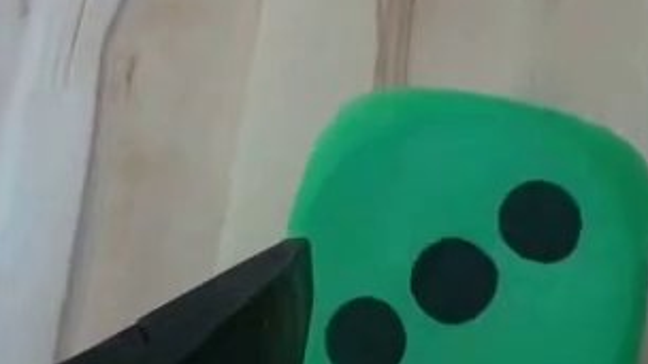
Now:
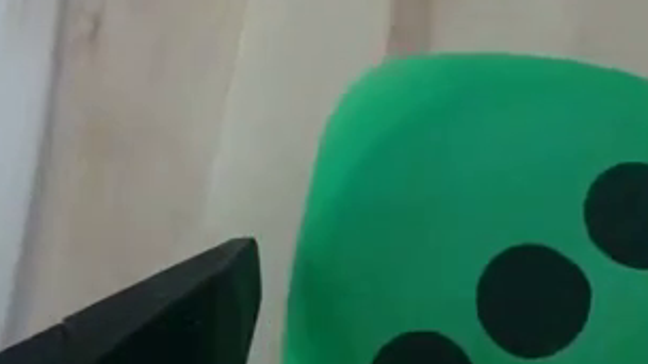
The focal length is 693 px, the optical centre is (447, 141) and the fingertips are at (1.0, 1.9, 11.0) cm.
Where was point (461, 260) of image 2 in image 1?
[400, 248]
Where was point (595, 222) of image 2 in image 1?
[505, 224]
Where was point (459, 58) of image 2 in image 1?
[417, 94]
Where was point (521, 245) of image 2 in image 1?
[447, 239]
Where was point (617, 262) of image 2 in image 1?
[519, 254]
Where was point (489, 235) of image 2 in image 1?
[423, 230]
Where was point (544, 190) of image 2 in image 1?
[469, 199]
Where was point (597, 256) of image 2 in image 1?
[505, 249]
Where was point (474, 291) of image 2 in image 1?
[409, 271]
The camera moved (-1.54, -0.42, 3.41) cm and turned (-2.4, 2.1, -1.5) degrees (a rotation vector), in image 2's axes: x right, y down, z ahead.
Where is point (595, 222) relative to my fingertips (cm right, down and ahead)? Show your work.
Same point in image 1: (505, 224)
Lens distortion: small
Without the rotation = (505, 224) rotated by (2.4, -2.1, 1.5) degrees = (478, 196)
Parallax in x = 478 - 595 = -117 px
Pixels from centre = 478 - 447 = 31 px
Depth = (focal length · move right - pixels from centre · move ahead) / parallax = (693 · (-1.54) - 31 · 3.41) / (-117) = (-1067.22 - 105.71) / (-117) = -1172.93 / (-117) = 10.0 cm
Right of the camera = (x - centre x) · depth / focal length = (595 - 447) · 10.0 / 693 = 2.1 cm
Down from the camera = (y - centre y) · depth / focal length = (222 - 141) · 10.0 / 693 = 1.2 cm
Offset = (right, down, depth) - fingertips = (2.1, 1.2, 10.0) - (1.0, 1.9, 11.0) = (1.1, -0.7, -1.0) cm
Between the fingers? yes
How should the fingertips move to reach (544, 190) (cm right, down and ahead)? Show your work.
Same point in image 1: (469, 199)
Lens distortion: small
Without the rotation = (469, 199) rotated by (2.4, -2.1, 1.5) degrees = (442, 170)
Parallax in x = 442 - 544 = -102 px
Pixels from centre = 442 - 447 = -5 px
Depth = (focal length · move right - pixels from centre · move ahead) / parallax = (693 · (-1.54) - (-5) · 3.41) / (-102) = (-1067.22 - (-17.05)) / (-102) = -1050.17 / (-102) = 10.3 cm
Right of the camera = (x - centre x) · depth / focal length = (544 - 447) · 10.3 / 693 = 1.4 cm
Down from the camera = (y - centre y) · depth / focal length = (190 - 141) · 10.3 / 693 = 0.7 cm
Offset = (right, down, depth) - fingertips = (1.4, 0.7, 10.3) - (1.0, 1.9, 11.0) = (0.4, -1.2, -0.7) cm
Between the fingers? maybe
